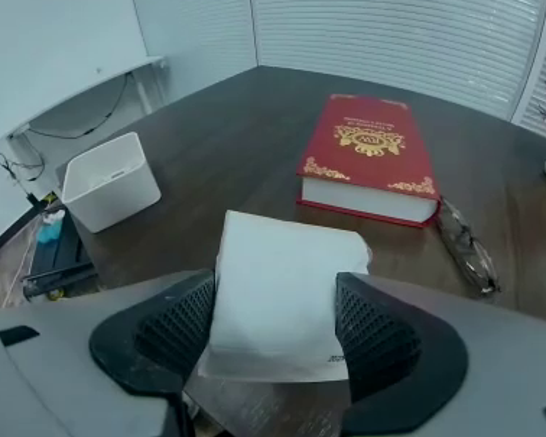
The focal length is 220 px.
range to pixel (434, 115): 42.4 centimetres
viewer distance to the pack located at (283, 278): 10.5 centimetres
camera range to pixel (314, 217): 27.0 centimetres
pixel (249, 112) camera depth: 46.9 centimetres
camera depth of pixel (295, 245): 10.8 centimetres
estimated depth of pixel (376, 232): 24.8 centimetres
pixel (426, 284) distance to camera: 20.2 centimetres
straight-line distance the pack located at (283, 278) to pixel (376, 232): 18.5 centimetres
